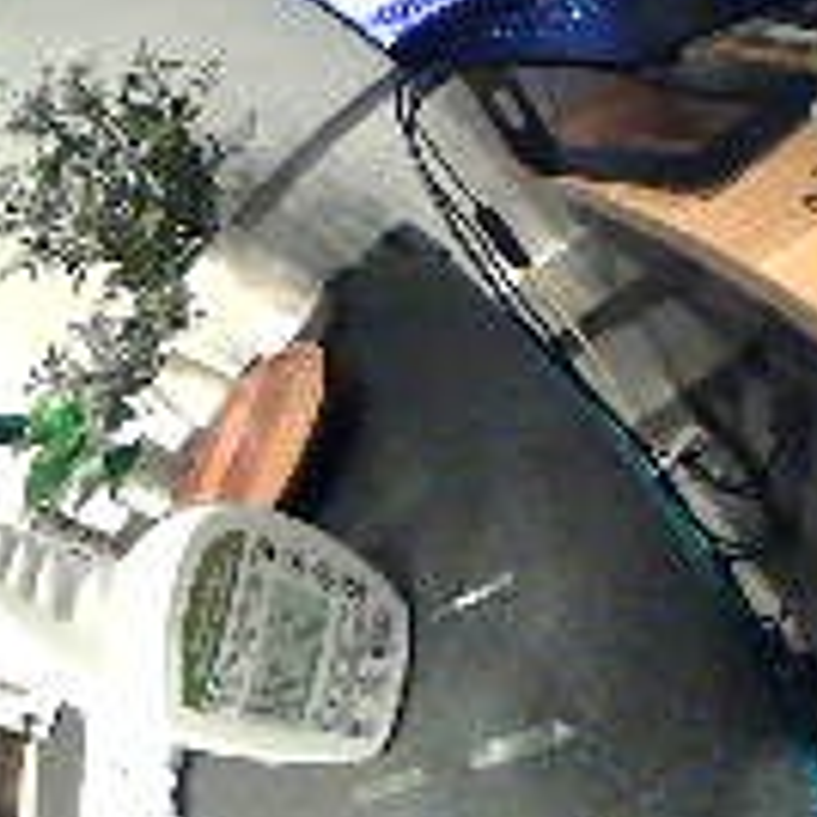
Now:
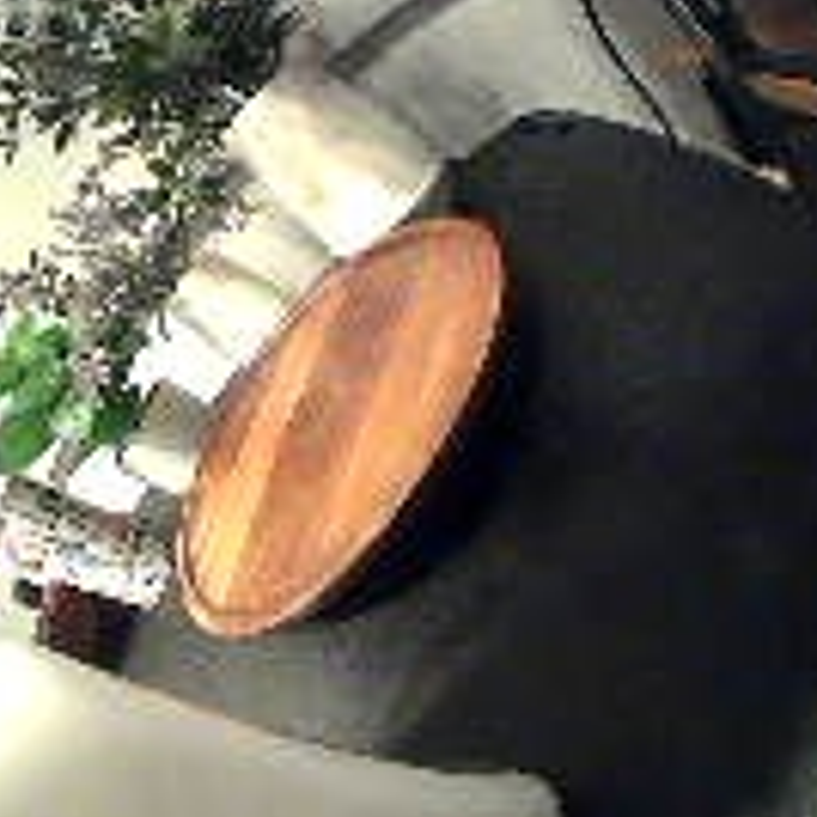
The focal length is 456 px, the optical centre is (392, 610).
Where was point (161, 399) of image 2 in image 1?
[141, 450]
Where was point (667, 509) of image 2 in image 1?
[390, 487]
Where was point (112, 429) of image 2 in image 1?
[109, 473]
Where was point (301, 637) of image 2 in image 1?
hidden
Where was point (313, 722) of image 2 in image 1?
hidden
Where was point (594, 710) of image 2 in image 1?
hidden
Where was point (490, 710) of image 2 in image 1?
hidden
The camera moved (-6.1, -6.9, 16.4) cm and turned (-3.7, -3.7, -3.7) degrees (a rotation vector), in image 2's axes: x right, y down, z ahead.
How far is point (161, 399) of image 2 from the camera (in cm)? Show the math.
In image 1: (141, 450)
Lens distortion: too large to triangulate
Estimated depth: about 34.3 cm
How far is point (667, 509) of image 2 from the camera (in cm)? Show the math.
In image 1: (390, 487)
Lens distortion: too large to triangulate
Estimated depth: about 12.7 cm
